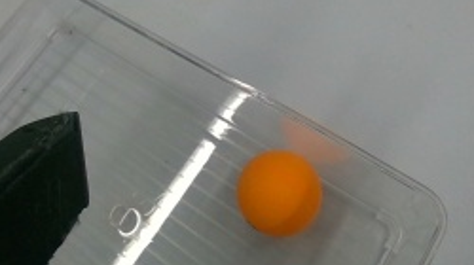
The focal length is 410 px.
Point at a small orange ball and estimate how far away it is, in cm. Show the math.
Pixel: (279, 190)
Endpoints: (279, 150), (279, 235)
Apparent size = 235 - 150 = 85 px
Physical size ≈ 3.8 cm
Depth = focal length * physical size / apparent size = 410 * 3.8 / 85 = 18.3 cm
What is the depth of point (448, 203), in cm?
20.3
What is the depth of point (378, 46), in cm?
23.9
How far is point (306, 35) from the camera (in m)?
0.25
